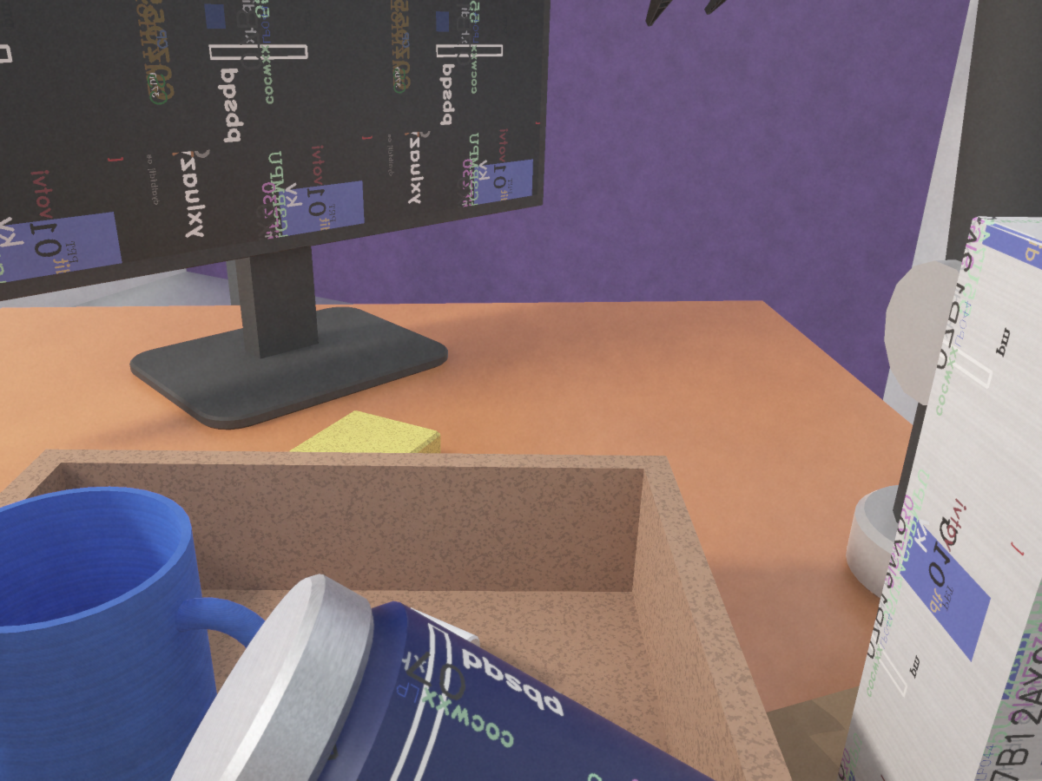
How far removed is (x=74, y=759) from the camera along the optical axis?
25.9cm

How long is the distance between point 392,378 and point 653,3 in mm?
381

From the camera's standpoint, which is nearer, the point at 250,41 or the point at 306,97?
the point at 250,41

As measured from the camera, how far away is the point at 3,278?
53.4cm

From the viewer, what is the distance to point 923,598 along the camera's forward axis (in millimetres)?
251

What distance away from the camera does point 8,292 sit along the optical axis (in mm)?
539

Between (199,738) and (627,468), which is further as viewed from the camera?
(627,468)

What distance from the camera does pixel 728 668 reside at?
0.281m

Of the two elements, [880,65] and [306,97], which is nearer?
[306,97]

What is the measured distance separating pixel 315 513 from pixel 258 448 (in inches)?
7.16

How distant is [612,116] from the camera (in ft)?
8.796

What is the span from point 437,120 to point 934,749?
2.044 feet

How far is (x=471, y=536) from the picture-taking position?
41.8 cm

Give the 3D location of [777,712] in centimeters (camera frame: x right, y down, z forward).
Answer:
(11.0, 13.9, 36.5)

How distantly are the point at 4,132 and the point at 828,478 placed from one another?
1.828 feet

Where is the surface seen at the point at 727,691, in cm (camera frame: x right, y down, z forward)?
(6.6, 9.6, 27.2)

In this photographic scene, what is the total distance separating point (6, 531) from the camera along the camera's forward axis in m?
0.297
